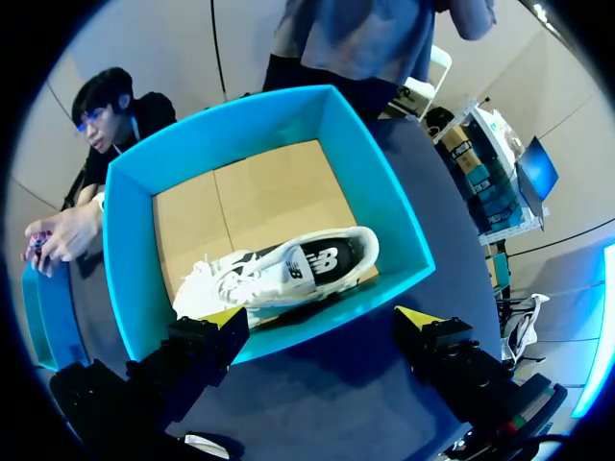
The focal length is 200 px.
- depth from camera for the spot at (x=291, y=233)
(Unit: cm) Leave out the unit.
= 32.4
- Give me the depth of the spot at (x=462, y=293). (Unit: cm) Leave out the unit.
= 36.1
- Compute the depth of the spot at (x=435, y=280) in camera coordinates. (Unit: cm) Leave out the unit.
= 35.5
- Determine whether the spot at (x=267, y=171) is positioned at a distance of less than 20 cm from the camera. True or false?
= False
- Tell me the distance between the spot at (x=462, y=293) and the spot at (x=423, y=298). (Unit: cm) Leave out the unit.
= 12.4
